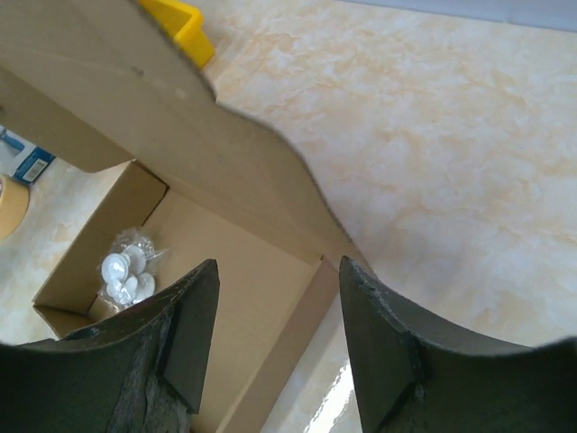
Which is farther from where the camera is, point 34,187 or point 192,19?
point 34,187

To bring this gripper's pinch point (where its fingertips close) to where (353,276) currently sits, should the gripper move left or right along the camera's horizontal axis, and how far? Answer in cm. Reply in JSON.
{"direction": "right", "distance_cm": 2.7}

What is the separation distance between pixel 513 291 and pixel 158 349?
26.5 centimetres

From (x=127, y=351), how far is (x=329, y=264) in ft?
0.721

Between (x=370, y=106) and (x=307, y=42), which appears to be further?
(x=307, y=42)

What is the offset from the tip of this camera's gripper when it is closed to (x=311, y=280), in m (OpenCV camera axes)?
(0.021, 0.025, 0.112)

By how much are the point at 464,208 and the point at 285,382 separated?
0.682ft

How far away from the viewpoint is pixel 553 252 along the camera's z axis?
25.7cm

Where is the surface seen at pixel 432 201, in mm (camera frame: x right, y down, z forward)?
(125, -16, 306)

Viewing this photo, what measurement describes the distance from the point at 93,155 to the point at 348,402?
0.340 metres

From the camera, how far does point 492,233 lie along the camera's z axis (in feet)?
0.910

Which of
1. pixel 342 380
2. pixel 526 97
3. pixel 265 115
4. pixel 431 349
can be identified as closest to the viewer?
pixel 431 349

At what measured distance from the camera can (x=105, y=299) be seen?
0.406 meters

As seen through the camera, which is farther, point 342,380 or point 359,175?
point 359,175

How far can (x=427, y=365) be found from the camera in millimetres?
62

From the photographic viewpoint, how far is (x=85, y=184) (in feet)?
1.674

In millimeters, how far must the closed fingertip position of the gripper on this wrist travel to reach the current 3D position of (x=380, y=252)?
178

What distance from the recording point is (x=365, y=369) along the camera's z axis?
10.5 cm

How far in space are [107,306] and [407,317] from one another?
1.315 feet

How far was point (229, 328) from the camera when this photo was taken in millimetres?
334

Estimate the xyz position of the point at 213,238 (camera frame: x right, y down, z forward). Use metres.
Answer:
(-0.081, 0.021, 0.382)

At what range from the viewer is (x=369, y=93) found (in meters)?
0.376

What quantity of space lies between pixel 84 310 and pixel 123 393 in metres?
0.409

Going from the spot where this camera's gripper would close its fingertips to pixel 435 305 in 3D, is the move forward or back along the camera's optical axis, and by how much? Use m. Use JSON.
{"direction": "forward", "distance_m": 0.125}

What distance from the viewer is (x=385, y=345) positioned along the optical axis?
0.281 ft

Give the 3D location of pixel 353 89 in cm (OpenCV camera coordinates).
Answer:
(7.2, -14.2, 38.6)

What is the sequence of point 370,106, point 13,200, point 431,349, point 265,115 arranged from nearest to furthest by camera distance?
point 431,349
point 370,106
point 265,115
point 13,200
